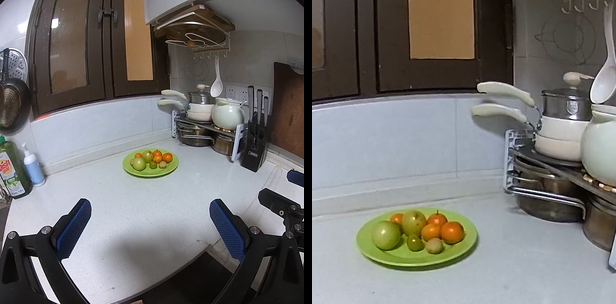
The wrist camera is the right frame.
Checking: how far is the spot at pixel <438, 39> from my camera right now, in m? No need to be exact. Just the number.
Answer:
0.78
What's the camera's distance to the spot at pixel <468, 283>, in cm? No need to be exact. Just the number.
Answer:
44
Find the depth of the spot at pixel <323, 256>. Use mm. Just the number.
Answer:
499
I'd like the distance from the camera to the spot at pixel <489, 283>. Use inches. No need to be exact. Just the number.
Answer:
17
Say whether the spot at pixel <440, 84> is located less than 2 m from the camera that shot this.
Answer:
yes
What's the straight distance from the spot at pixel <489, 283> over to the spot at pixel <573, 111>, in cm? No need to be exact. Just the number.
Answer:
39
